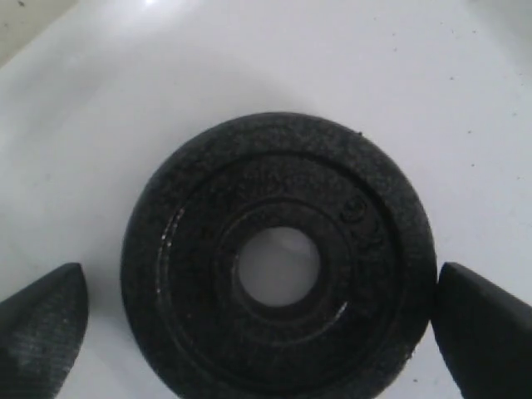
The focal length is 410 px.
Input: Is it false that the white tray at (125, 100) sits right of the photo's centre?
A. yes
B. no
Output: A.
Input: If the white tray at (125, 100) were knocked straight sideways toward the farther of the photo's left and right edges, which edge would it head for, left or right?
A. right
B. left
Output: A.
